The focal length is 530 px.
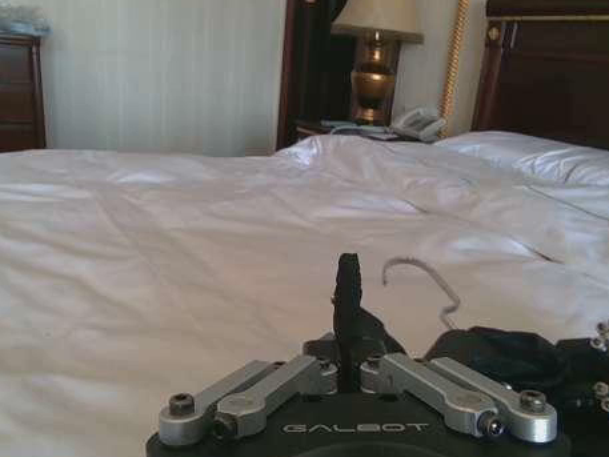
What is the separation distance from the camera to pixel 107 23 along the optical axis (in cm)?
304.0

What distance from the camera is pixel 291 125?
12.301 ft

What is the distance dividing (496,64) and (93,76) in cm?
224.4

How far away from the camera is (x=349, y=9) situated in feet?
7.92

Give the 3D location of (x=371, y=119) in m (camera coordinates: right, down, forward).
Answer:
(0.327, -0.537, 2.575)

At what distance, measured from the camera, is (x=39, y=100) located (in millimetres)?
2532

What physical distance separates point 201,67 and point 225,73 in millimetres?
172

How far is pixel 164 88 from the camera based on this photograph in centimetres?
332.5

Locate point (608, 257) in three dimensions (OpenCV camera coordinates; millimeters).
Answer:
(478, 46, 816)

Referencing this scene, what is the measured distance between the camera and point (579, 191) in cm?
107.9

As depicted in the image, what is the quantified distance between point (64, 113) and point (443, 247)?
2.83m

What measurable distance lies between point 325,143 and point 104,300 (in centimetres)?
111.8

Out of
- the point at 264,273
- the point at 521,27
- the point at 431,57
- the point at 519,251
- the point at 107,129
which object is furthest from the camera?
the point at 107,129

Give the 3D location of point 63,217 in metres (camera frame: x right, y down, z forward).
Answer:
(-0.392, -0.017, 0.856)

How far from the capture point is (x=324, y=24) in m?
3.49

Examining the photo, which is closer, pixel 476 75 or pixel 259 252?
pixel 259 252

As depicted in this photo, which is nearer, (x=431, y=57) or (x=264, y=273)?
(x=264, y=273)

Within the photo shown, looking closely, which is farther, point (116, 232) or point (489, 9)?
point (489, 9)

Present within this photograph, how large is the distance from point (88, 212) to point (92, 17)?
2553 millimetres

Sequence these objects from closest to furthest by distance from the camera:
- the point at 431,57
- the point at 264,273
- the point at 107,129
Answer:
the point at 264,273
the point at 431,57
the point at 107,129

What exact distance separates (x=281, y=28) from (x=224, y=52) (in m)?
0.46

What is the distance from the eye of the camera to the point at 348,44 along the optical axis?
344.8cm

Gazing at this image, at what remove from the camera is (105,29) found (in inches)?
119.90
